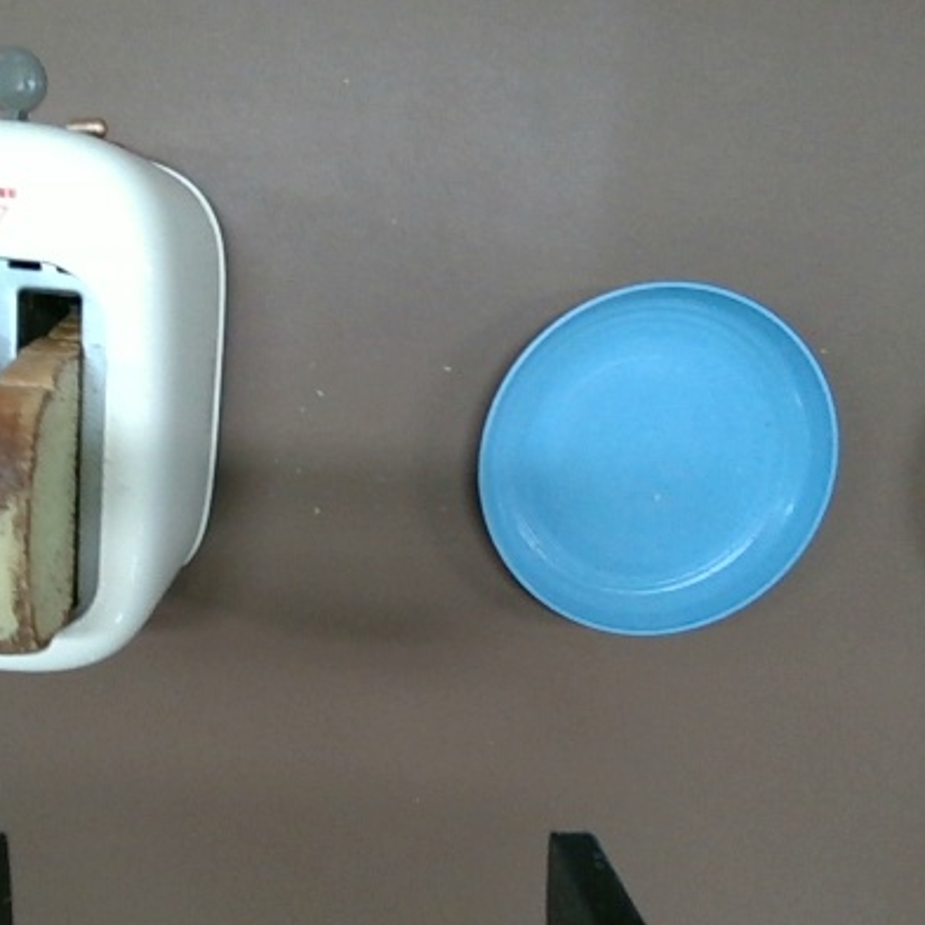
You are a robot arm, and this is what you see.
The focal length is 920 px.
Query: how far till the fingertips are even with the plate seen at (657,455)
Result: around 14 inches
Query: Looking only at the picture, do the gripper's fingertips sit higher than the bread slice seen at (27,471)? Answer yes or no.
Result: no
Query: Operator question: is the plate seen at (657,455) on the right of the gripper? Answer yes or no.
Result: yes
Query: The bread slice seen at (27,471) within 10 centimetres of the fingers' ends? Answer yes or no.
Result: no
